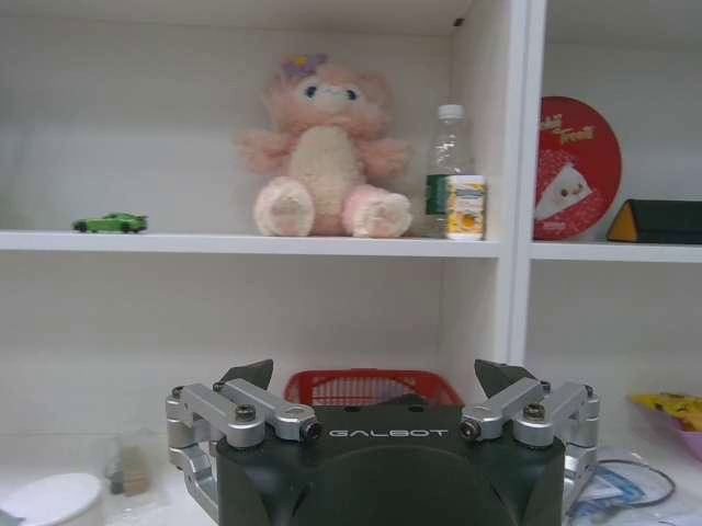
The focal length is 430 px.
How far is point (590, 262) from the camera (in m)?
0.75
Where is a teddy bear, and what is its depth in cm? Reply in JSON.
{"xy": [325, 153], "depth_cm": 58.4}
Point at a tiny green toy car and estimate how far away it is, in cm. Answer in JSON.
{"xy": [117, 221], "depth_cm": 51.8}
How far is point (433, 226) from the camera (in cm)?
58.9
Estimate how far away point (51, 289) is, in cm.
69.8
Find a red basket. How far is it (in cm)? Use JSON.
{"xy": [349, 386], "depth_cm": 73.5}
